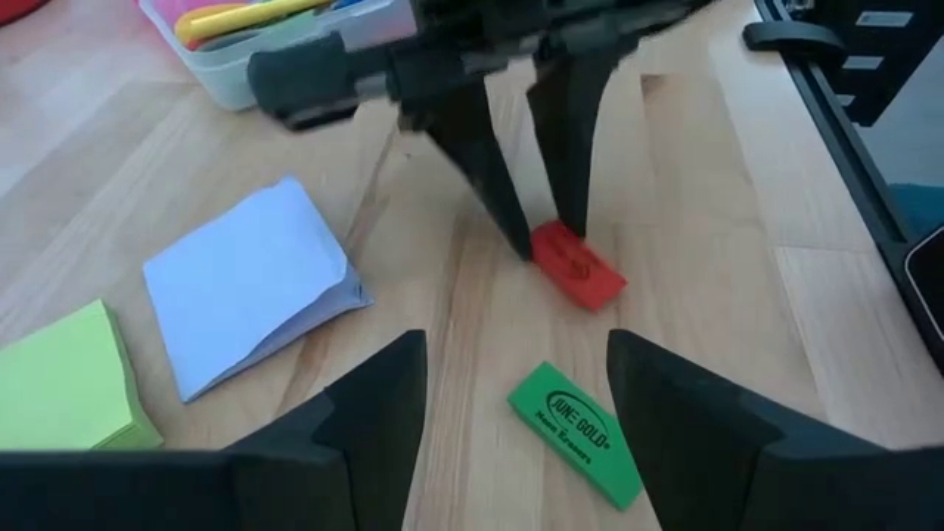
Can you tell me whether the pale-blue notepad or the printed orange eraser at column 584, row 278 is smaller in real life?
printed orange eraser
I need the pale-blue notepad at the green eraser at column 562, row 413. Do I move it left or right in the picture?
right
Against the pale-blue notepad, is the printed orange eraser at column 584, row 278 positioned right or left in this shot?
right
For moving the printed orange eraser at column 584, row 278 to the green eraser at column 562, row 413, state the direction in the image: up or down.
down
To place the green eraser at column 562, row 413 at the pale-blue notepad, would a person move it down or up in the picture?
up
